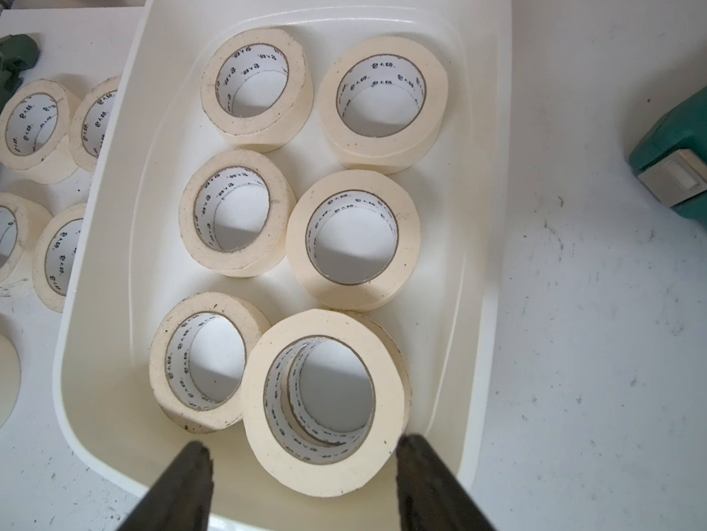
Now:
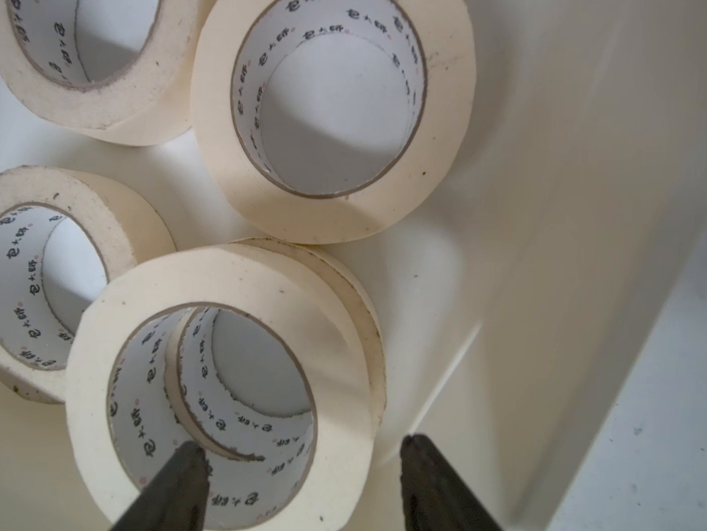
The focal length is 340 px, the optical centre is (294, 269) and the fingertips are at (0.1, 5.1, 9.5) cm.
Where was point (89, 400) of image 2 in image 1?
[253, 398]
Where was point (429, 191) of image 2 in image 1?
[410, 272]
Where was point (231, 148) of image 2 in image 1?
[308, 267]
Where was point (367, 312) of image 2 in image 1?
[391, 339]
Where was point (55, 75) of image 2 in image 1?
[214, 247]
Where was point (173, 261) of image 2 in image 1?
[291, 319]
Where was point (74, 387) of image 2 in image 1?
[245, 392]
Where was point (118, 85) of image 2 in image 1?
[250, 247]
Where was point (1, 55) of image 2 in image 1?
[188, 242]
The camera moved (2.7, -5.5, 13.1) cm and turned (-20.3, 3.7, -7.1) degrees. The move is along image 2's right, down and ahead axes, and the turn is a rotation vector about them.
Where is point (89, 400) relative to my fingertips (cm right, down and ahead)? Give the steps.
In image 1: (253, 398)
Lens distortion: small
Corrected for the turn = (253, 398) rotated by (20.3, -3.7, 7.1) degrees = (226, 266)
Shift in x = 226 - 89 = 137 px
Pixels from centre = 226 - 294 = -68 px
Depth = (focal length * move right - pixels from centre * move ahead) / shift = (340 * 2.7 - (-68) * 13.1) / 137 = (918 - (-890.8)) / 137 = 1808.8 / 137 = 13.2 cm
Right of the camera ~ -8.0 cm
Down from the camera ~ 4.8 cm
Offset = (right, down, depth) - fingertips = (-8.0, 4.8, 13.2) - (0.1, 5.1, 9.5) = (-8.1, -0.3, 3.7) cm
If I closed now, would that point be between the fingertips? no
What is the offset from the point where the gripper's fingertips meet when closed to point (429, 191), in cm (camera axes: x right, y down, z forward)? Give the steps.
In image 1: (410, 272)
Lens distortion: small
Corrected for the turn = (410, 272) rotated by (20.3, -3.7, 7.1) degrees = (398, 162)
Shift in x = 398 - 429 = -31 px
Pixels from centre = 398 - 294 = 104 px
Depth = (focal length * move right - pixels from centre * move ahead) / shift = (340 * 2.7 - 104 * 13.1) / (-31) = (918 - 1362.4) / (-31) = -444.4 / (-31) = 14.3 cm
Right of the camera ~ 5.7 cm
Down from the camera ~ -3.0 cm
Offset = (right, down, depth) - fingertips = (5.7, -3.0, 14.3) - (0.1, 5.1, 9.5) = (5.6, -8.1, 4.8) cm
If I closed now, would that point be between the fingertips? no
